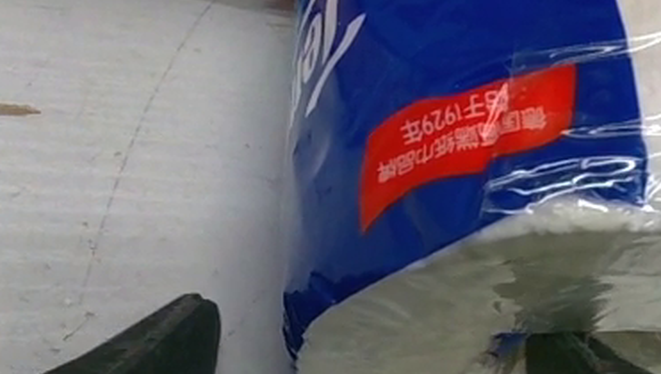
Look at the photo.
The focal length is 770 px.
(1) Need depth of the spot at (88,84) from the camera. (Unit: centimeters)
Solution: 18.7 cm
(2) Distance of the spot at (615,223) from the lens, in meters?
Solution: 0.089 m
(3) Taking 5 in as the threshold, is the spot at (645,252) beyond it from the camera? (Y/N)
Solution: N
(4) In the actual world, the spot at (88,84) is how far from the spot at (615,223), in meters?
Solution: 0.136 m
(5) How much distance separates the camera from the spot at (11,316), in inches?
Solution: 6.1 in
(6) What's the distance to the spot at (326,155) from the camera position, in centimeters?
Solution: 12.0 cm
